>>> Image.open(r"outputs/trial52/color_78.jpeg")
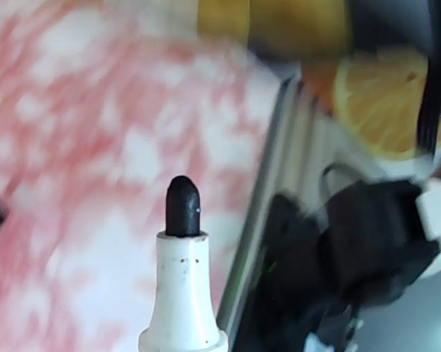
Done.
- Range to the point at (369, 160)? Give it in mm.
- Around 664 millimetres
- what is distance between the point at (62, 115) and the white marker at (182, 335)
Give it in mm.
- Around 311 millimetres
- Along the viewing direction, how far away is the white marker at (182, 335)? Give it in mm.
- Around 58 millimetres
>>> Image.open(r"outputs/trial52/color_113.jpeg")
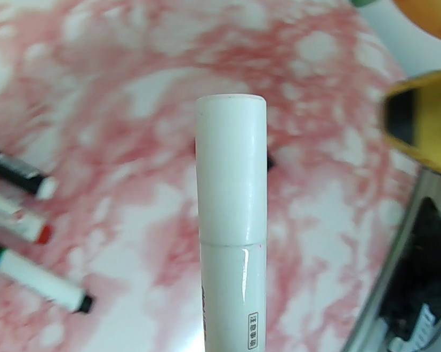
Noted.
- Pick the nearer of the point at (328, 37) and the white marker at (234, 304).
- The white marker at (234, 304)
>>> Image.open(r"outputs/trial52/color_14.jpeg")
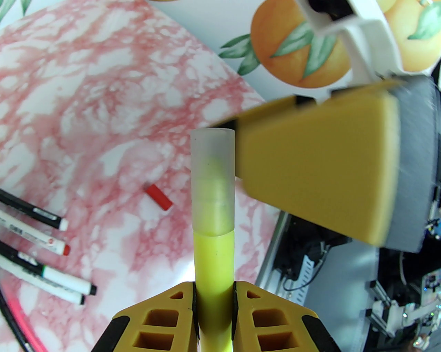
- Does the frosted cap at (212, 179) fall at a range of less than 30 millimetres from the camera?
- No
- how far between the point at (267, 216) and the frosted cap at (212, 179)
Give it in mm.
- Around 365 millimetres
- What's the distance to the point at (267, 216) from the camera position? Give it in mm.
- Around 417 millimetres
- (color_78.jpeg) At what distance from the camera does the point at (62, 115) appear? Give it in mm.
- Around 338 millimetres
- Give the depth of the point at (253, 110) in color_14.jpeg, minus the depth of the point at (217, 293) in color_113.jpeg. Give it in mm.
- 43 millimetres
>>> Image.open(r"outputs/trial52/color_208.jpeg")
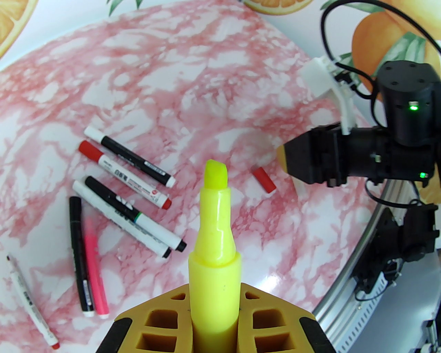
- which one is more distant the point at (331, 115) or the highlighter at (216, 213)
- The point at (331, 115)
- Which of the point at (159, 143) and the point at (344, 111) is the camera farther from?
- The point at (159, 143)
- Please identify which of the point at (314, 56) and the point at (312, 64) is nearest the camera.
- The point at (312, 64)
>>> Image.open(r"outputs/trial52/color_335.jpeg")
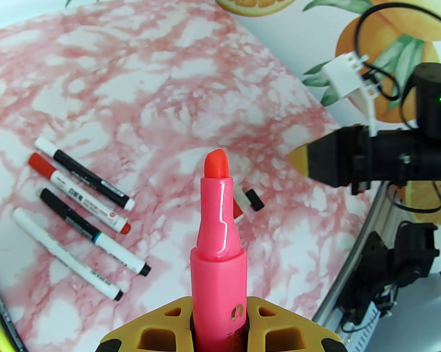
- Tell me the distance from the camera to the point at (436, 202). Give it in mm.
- Around 555 millimetres
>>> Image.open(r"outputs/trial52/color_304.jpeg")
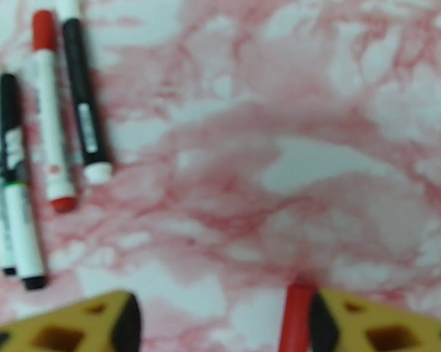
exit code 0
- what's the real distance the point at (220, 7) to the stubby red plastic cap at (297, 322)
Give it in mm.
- Around 186 millimetres
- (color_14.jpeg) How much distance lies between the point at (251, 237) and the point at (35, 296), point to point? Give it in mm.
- Around 335 millimetres
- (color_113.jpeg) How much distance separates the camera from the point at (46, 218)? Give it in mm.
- Around 212 millimetres
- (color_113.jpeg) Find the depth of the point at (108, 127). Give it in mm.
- Around 250 millimetres
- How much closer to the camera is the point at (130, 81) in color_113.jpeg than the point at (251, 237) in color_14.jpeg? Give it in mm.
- 105 millimetres
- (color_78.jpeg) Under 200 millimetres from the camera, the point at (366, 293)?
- No
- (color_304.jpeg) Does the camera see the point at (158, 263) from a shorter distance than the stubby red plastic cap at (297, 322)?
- No
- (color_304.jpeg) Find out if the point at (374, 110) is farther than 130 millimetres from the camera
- Yes
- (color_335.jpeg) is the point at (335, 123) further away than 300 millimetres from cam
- Yes
